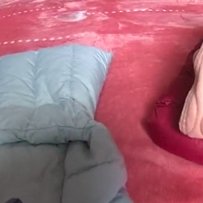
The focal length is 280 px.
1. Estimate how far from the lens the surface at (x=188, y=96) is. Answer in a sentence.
From the lens, the surface at (x=188, y=96) is about 21.9 centimeters away.
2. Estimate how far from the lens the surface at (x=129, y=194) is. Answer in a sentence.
From the lens, the surface at (x=129, y=194) is about 22.8 centimeters away.
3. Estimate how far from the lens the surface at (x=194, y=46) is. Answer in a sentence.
From the lens, the surface at (x=194, y=46) is about 46.4 centimeters away.
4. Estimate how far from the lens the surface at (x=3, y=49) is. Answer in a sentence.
From the lens, the surface at (x=3, y=49) is about 53.1 centimeters away.
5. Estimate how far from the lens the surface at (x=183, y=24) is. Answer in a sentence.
From the lens, the surface at (x=183, y=24) is about 56.0 centimeters away.
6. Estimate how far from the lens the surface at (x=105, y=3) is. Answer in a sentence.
From the lens, the surface at (x=105, y=3) is about 74.1 centimeters away.
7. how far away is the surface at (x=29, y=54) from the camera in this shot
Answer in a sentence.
The distance from the camera to the surface at (x=29, y=54) is 35.1 centimeters.
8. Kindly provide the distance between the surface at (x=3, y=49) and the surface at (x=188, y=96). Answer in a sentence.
The actual distance between the surface at (x=3, y=49) and the surface at (x=188, y=96) is close to 42.4 centimeters.
